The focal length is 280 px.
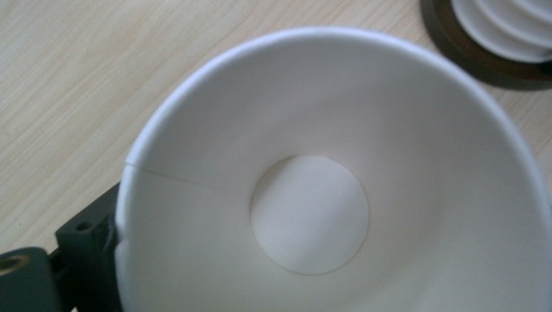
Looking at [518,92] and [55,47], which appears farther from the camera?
[55,47]

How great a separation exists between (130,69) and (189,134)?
128mm

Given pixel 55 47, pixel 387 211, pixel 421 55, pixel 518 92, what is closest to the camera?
pixel 421 55

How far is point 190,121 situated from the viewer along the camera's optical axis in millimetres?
64

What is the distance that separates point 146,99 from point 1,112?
0.286 ft

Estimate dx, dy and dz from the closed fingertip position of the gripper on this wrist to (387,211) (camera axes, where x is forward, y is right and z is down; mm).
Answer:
(-16, 29, 12)

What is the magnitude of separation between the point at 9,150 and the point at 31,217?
1.66 inches

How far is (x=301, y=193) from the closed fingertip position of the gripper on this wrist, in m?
0.019

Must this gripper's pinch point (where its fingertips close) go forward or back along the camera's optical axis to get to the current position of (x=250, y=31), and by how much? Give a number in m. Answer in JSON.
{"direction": "forward", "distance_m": 0.051}

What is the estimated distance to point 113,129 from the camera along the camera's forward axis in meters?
0.160

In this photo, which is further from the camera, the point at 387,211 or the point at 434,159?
the point at 387,211

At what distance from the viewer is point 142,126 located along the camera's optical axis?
15.9 centimetres

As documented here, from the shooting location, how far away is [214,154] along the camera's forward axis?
79 mm

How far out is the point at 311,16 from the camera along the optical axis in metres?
0.164

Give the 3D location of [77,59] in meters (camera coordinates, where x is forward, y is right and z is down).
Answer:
(0.168, -0.120, -0.058)

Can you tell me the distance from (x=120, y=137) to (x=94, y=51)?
5.8cm

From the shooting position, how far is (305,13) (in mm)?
164

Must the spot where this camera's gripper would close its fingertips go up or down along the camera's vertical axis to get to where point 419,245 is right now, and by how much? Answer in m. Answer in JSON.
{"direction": "down", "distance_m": 0.018}

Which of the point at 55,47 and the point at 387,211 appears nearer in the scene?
the point at 387,211

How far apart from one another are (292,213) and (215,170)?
0.185ft

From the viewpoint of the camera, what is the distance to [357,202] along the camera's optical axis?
0.123 m

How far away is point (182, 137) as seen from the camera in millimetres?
65

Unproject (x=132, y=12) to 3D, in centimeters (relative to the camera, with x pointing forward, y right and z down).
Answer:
(17.2, -8.8, -8.8)

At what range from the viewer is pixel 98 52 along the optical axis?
16.8 cm

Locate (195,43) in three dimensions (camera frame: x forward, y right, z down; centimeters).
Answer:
(16.6, -4.7, -6.7)

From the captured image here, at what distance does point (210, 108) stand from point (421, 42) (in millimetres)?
143

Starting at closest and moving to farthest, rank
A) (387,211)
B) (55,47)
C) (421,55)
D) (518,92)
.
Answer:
(421,55) → (387,211) → (518,92) → (55,47)
